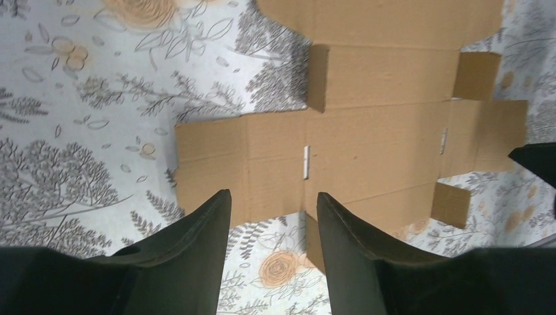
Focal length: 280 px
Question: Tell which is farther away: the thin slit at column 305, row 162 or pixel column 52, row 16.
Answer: The thin slit at column 305, row 162

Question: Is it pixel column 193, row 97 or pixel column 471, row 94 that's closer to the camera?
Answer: Pixel column 193, row 97

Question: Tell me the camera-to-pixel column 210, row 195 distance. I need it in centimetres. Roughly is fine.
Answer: 21cm

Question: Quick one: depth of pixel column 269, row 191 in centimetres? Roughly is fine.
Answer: 24cm

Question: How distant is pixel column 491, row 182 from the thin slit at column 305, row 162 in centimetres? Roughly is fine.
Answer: 30cm

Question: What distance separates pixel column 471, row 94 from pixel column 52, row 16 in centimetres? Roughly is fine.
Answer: 34cm

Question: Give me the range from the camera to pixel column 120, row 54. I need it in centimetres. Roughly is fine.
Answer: 17cm

